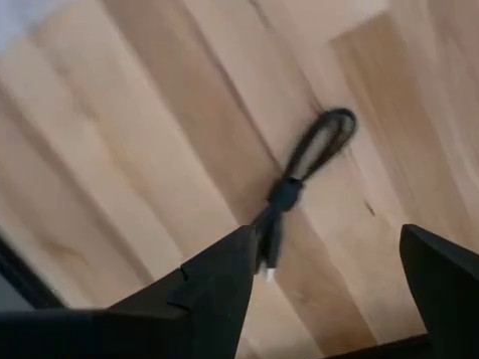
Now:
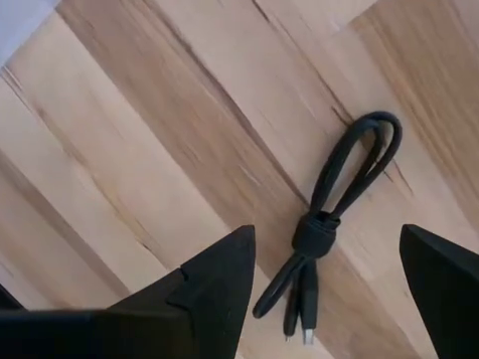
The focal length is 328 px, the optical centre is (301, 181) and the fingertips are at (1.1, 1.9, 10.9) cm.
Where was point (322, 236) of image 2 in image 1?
[290, 196]
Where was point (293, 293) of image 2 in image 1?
[262, 238]
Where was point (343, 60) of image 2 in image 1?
[321, 67]
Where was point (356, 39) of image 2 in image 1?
[332, 54]
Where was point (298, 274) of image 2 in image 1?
[268, 223]
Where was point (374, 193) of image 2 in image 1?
[333, 168]
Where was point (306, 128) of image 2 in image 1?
[286, 112]
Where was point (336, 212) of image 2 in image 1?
[304, 179]
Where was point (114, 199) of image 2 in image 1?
[117, 151]
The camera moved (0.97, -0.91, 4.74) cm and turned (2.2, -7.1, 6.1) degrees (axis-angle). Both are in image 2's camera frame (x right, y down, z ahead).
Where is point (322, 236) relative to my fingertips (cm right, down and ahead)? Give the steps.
In image 1: (290, 196)
Lens distortion: small
Corrected for the turn = (290, 196) rotated by (-2.2, 7.1, -6.1) degrees = (333, 208)
Shift in y = 208 - 236 = -28 px
Pixels from centre = 208 - 181 = 27 px
Depth = (focal length × move down - pixels from centre × move ahead) / shift = (328 × (-0.91) - 27 × 4.74) / (-28) = (-298.48 - 127.98) / (-28) = -426.46 / (-28) = 15.2 cm
Right of the camera = (x - centre x) × depth / focal length = (322 - 301) × 15.2 / 328 = 1.0 cm
Down from the camera = (y - centre y) × depth / focal length = (236 - 181) × 15.2 / 328 = 2.5 cm
Offset = (right, down, depth) - fingertips = (1.0, 2.5, 15.2) - (1.1, 1.9, 10.9) = (-0.1, 0.6, 4.3) cm
If I closed now, would that point be between the fingertips? no
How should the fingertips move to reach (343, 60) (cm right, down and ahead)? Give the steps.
In image 1: (321, 67)
Lens distortion: small
Corrected for the turn = (321, 67) rotated by (-2.2, 7.1, -6.1) degrees = (350, 76)
Shift in y = 76 - 60 = 16 px
Pixels from centre = 76 - 181 = -105 px
Depth = (focal length × move down - pixels from centre × move ahead) / shift = (328 × (-0.91) - (-105) × 4.74) / 16 = (-298.48 - (-497.7)) / 16 = 199.22 / 16 = 12.5 cm
Right of the camera = (x - centre x) × depth / focal length = (343 - 301) × 12.5 / 328 = 1.6 cm
Down from the camera = (y - centre y) × depth / focal length = (60 - 181) × 12.5 / 328 = -4.6 cm
Offset = (right, down, depth) - fingertips = (1.6, -4.6, 12.5) - (1.1, 1.9, 10.9) = (0.5, -6.5, 1.6) cm
If I closed now, would that point be between the fingertips? no
